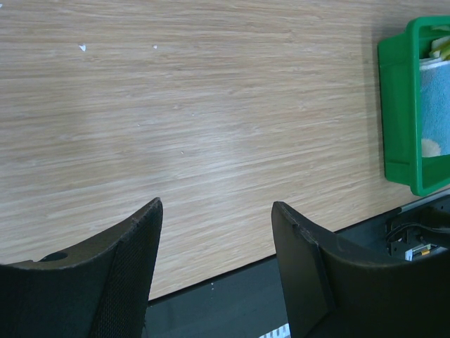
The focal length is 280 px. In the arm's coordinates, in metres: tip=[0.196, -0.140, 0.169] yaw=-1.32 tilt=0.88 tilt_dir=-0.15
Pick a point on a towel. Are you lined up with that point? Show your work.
Towel: pixel (434, 70)
Spot straight below the gripper: (156, 175)
Offset right in the image ≈ 0.380 m
Offset up in the image ≈ 0.138 m
Image right, in the arm's axes = (cos(yaw), sin(yaw)) = (cos(-1.32), sin(-1.32)) = (0.248, -0.969)
Image up, in the arm's axes = (-sin(yaw), cos(yaw)) = (0.969, 0.248)
Move = offset right · image right + offset up · image up = 0.380 · (0.248, -0.969) + 0.138 · (0.969, 0.248) = (0.228, -0.334) m
New position = tip + move = (0.196, -0.140) + (0.228, -0.334) = (0.424, -0.474) m
Length of the move = √(0.228² + (-0.334)²) = 0.404 m
Lined up (within 0.02 m)? 0.404 ≥ 0.02, so no
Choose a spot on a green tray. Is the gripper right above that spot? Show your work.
Green tray: pixel (425, 174)
Spot straight below the gripper: (156, 175)
Offset right in the image ≈ 0.411 m
Offset up in the image ≈ -0.013 m
Image right, in the arm's axes = (cos(yaw), sin(yaw)) = (cos(-1.32), sin(-1.32)) = (0.248, -0.969)
Image up, in the arm's axes = (-sin(yaw), cos(yaw)) = (0.969, 0.248)
Move = offset right · image right + offset up · image up = 0.411 · (0.248, -0.969) + (-0.013) · (0.969, 0.248) = (0.089, -0.401) m
New position = tip + move = (0.196, -0.140) + (0.089, -0.401) = (0.285, -0.541) m
Length of the move = √(0.089² + (-0.401)²) = 0.411 m
Lined up (within 0.02 m)? 0.411 ≥ 0.02, so no
